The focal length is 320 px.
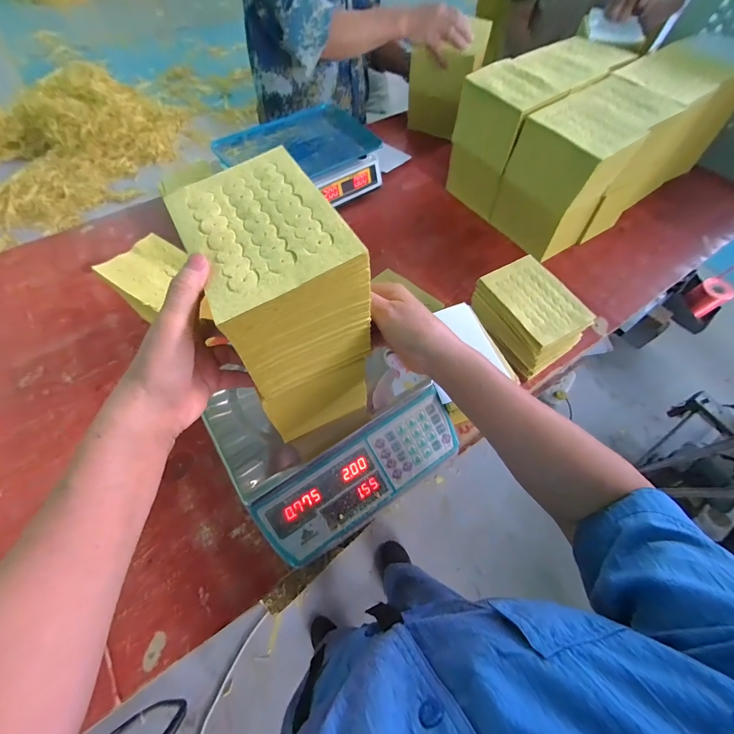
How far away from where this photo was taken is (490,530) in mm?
1216

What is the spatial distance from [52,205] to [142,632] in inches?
101.41

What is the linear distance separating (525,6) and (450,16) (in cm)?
46.5

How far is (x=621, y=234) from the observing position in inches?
29.26

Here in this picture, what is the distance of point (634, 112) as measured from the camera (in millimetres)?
537

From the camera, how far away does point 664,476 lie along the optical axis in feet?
3.510

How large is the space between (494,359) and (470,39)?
74.7 centimetres

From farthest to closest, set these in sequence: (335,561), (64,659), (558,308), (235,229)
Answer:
(335,561) > (558,308) > (235,229) > (64,659)

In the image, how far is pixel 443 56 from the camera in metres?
0.727

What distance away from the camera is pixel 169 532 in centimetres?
45.6

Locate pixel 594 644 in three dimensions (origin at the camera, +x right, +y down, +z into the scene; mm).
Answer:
(145, 178, 202)

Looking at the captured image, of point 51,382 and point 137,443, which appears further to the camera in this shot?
point 51,382

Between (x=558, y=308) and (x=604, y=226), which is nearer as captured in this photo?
(x=558, y=308)

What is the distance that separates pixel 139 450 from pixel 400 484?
0.330 metres

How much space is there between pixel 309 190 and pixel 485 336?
35.3 centimetres

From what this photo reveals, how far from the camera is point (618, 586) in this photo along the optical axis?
239 mm

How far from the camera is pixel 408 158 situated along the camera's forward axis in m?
0.839

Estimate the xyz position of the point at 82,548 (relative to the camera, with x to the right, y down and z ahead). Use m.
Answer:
(-0.165, 0.105, 0.184)

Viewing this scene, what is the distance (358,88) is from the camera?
36.75 inches

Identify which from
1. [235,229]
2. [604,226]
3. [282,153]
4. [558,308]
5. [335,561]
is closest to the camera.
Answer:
[235,229]

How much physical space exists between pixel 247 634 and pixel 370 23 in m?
1.777

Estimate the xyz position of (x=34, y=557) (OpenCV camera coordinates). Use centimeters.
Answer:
(-18.4, 10.5, 17.5)

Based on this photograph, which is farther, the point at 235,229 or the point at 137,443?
the point at 235,229
